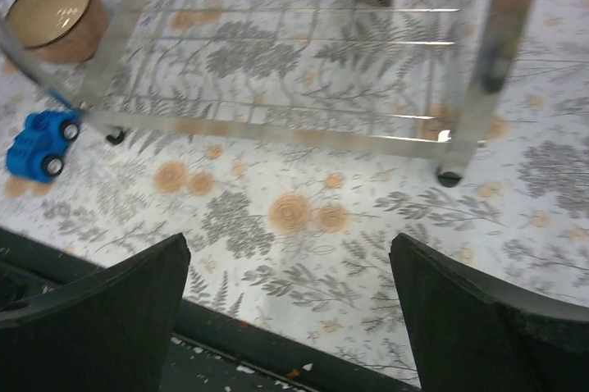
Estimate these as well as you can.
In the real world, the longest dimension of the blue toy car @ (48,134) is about 9 centimeters.
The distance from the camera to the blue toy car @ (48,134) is 42 centimeters.
